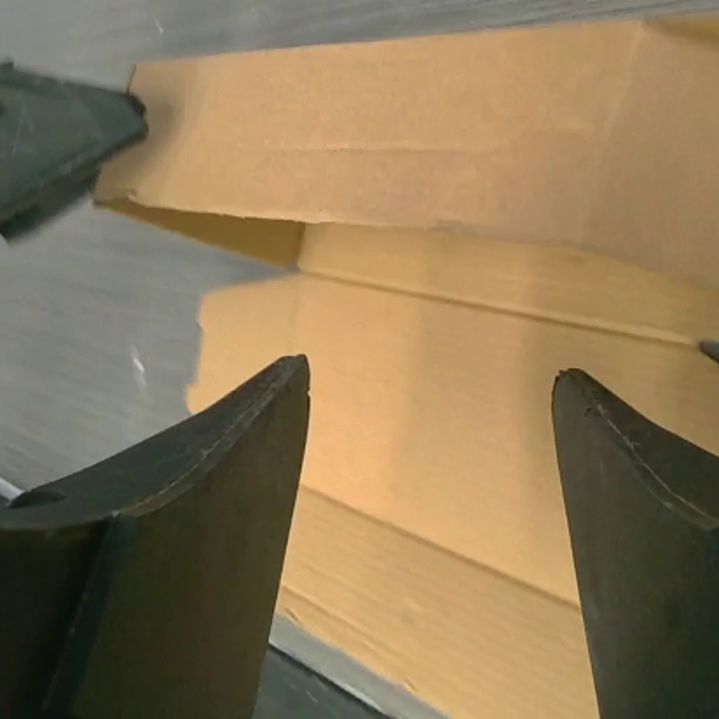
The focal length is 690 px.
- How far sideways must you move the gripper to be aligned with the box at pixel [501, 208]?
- My estimate is 14 millimetres to the right.
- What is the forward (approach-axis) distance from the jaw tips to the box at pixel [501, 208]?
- 15 millimetres in the pointing direction.
